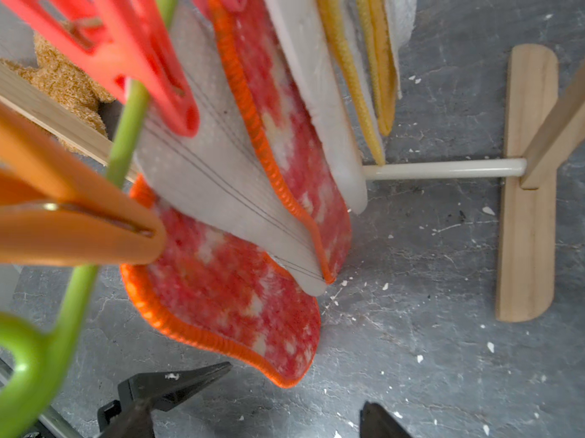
how far is the red clip @ (x=117, y=44) off the gripper centerline, left or right, in mm? Tell me briefly.
Answer:
37mm left.
Estimate how much forward motion is left before the fingertips come level with the red clip @ (x=117, y=44). Report lengths in mm. Tell me briefly.
Answer:
Around 25mm to go.
Does the robot need to move its hand up or down, as its camera sees things, to point at the red clip @ (x=117, y=44)? Answer in a sentence.
Answer:
Shift up.
